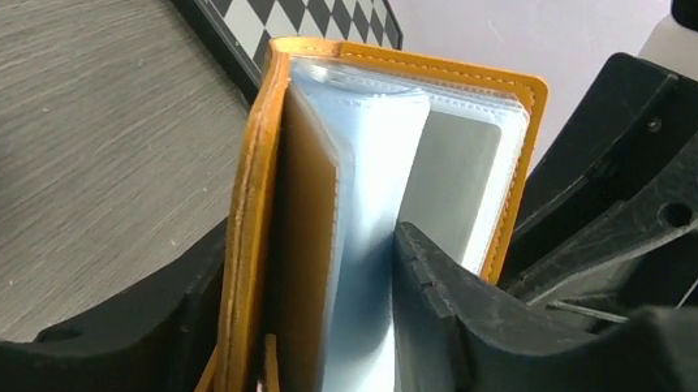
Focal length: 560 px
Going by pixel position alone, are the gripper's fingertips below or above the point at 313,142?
below
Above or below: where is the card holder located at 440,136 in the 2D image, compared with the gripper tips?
above
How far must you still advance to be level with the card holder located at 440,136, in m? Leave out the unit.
0.011
